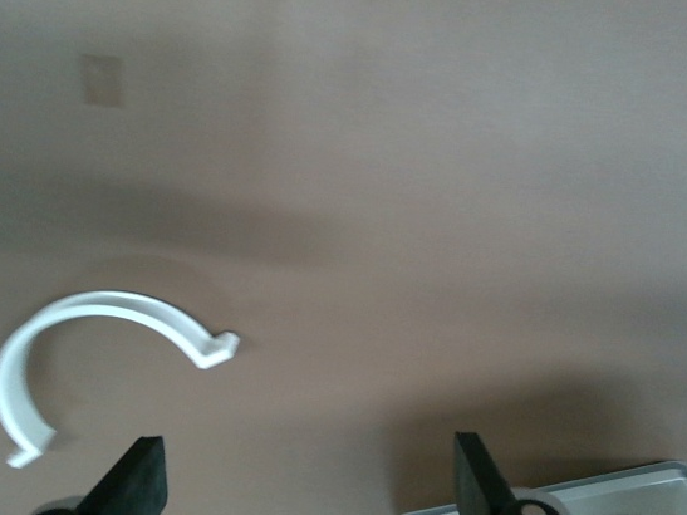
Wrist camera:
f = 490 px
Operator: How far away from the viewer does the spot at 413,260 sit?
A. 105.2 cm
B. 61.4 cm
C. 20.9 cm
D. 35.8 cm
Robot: D
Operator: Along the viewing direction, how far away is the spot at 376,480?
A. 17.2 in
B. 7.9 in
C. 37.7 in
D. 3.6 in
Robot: A
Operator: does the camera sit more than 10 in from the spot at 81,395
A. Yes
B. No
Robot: A
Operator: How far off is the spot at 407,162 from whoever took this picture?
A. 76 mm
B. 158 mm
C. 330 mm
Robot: C
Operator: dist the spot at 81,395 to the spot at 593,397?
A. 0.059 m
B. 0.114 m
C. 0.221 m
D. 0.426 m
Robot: D
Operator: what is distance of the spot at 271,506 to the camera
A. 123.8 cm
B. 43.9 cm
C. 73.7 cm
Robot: B
